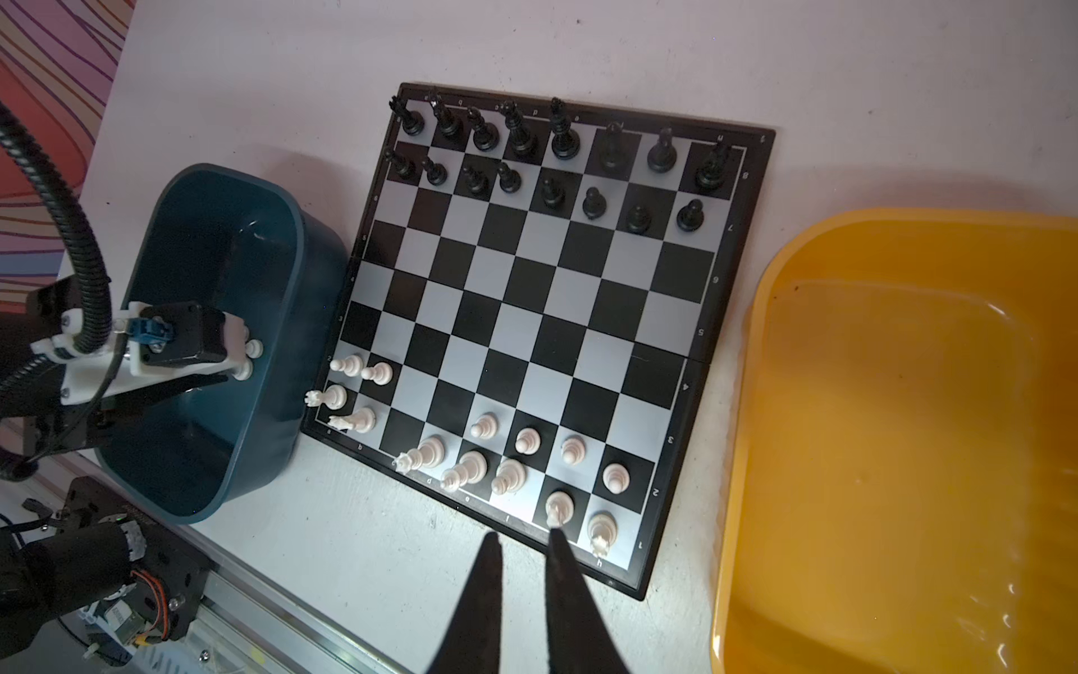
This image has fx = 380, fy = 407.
[INFO] the yellow tray at pixel (x=875, y=409) to the board at pixel (x=525, y=303) straight line: 21.6 cm.
[INFO] camera-to-yellow tray distance: 21.7 cm.
[INFO] the board width across: 27.6 cm.
